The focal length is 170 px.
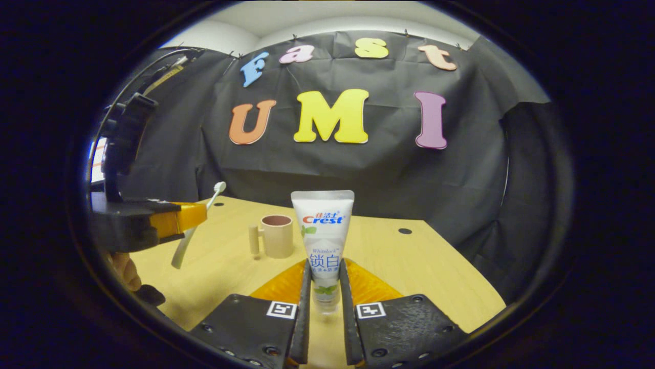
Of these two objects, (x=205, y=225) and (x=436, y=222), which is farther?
(x=436, y=222)

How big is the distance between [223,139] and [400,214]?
113.9 cm

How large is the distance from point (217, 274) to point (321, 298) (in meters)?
0.287

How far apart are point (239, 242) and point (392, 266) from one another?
0.440 m

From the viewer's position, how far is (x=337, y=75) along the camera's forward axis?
2.205ft

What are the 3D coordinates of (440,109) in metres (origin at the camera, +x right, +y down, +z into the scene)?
(0.515, -0.419, 0.535)

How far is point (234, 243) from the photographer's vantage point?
395 mm

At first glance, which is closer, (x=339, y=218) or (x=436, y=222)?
(x=339, y=218)

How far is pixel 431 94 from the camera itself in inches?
20.88

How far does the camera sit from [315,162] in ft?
2.445

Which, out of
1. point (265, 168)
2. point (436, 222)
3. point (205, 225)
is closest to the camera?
point (205, 225)

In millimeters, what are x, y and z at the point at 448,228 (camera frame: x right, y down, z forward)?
(594, 221, 634)

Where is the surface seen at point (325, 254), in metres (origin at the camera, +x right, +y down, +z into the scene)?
(-0.004, 0.054, 0.112)

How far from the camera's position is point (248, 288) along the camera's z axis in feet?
0.778

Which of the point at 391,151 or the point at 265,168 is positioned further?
the point at 265,168

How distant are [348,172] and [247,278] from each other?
1.984 feet

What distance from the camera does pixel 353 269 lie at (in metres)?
0.115

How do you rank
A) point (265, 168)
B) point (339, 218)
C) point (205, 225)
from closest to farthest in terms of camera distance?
point (339, 218) < point (205, 225) < point (265, 168)

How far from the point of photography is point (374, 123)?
0.665 m

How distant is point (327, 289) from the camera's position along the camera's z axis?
12.3cm

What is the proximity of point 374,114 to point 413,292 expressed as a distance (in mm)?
765

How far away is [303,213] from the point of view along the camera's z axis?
0.346 feet

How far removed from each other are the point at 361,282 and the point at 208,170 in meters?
1.149
